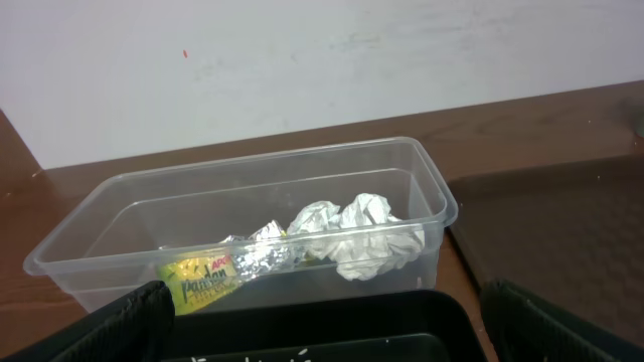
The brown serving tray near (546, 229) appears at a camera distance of 322 mm.
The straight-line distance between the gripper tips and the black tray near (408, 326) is 183 mm.
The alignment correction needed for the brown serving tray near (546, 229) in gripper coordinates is 221 mm to the right and 113 mm down.
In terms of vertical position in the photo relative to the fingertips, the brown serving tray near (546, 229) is further up.
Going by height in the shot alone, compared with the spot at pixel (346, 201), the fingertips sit lower.
